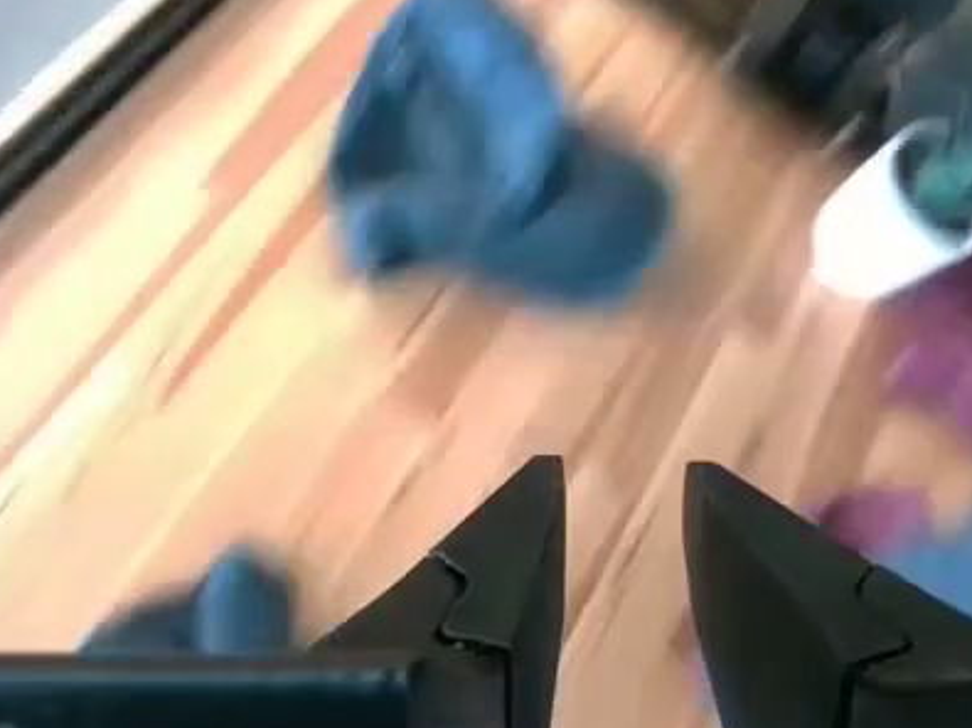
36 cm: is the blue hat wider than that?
Nope

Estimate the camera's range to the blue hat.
48.7 cm from the camera.

